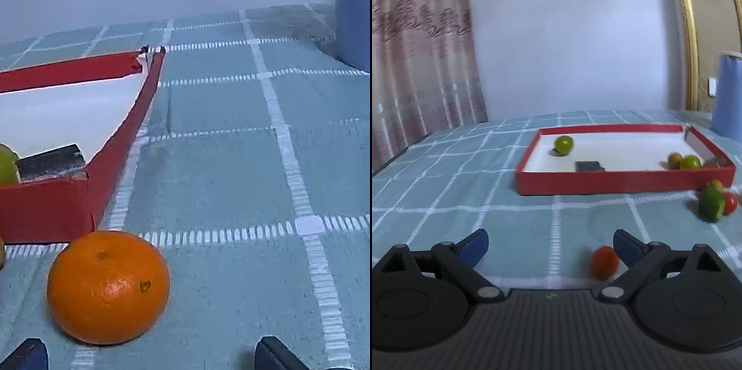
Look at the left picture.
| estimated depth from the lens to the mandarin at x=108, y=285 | 16.9cm. |
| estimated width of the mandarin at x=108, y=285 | 4.3cm. |
